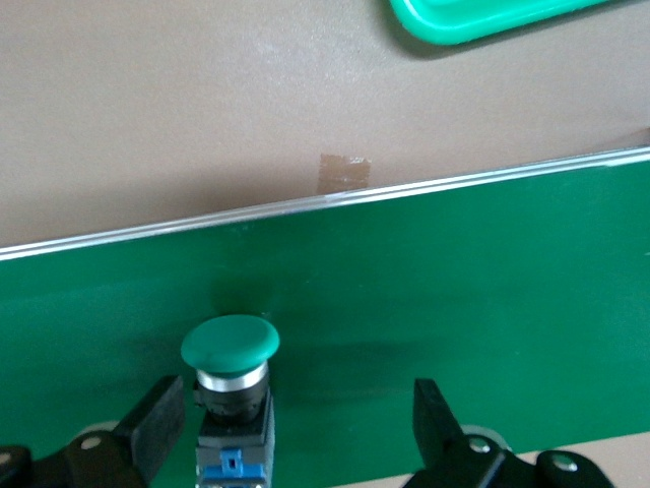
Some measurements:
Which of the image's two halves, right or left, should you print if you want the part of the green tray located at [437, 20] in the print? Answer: right
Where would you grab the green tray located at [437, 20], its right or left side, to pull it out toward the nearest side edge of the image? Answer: right
